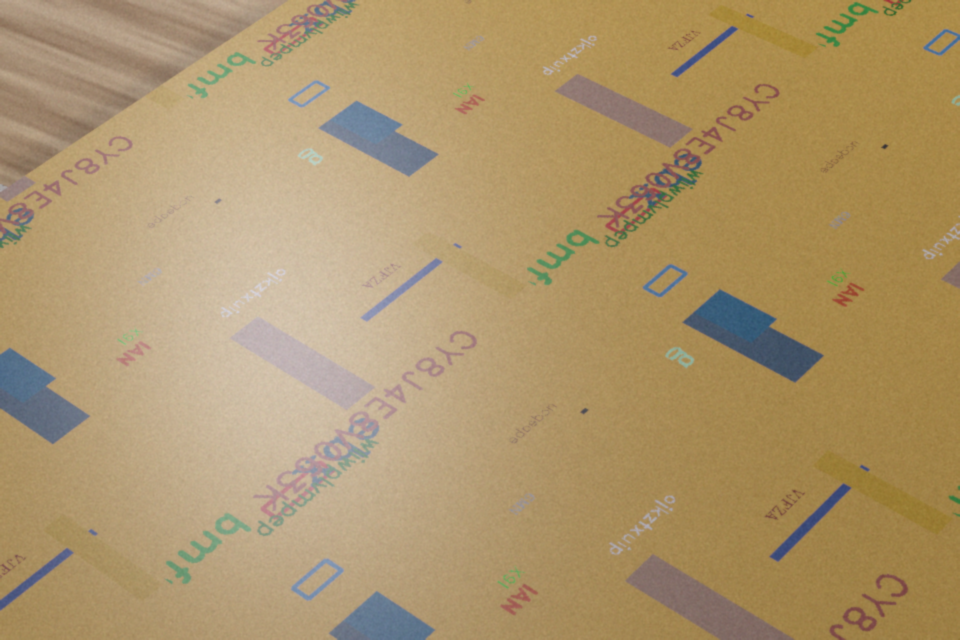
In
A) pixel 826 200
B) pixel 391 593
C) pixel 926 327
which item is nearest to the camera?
pixel 391 593

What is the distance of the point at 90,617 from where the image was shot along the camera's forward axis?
0.361 meters

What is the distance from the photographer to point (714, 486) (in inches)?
14.74

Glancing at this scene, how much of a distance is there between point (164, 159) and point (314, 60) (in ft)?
0.131

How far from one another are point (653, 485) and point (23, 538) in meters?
0.102

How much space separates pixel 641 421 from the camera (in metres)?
0.386

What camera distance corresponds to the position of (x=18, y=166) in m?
0.530

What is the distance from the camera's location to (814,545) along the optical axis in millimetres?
364

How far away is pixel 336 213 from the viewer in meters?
0.429

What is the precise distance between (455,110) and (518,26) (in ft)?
0.096

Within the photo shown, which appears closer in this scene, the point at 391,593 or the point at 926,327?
the point at 391,593

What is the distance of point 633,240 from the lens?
419mm

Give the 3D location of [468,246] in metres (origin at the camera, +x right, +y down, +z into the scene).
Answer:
(-0.002, -0.013, 0.420)

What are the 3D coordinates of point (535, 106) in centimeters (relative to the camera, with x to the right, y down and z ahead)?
(1.1, -4.1, 44.9)

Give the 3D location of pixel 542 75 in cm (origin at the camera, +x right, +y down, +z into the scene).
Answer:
(1.2, -4.8, 45.6)

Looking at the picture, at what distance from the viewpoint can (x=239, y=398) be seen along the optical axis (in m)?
0.395

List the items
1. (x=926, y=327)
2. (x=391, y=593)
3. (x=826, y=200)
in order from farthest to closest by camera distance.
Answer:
(x=826, y=200) → (x=926, y=327) → (x=391, y=593)

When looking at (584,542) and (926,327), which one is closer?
(584,542)

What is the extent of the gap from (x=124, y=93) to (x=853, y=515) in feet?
0.801

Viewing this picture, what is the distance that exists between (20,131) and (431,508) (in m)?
0.206

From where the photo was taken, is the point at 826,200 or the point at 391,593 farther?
the point at 826,200

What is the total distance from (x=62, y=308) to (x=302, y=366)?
0.047 m

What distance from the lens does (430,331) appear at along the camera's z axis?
40.4 cm
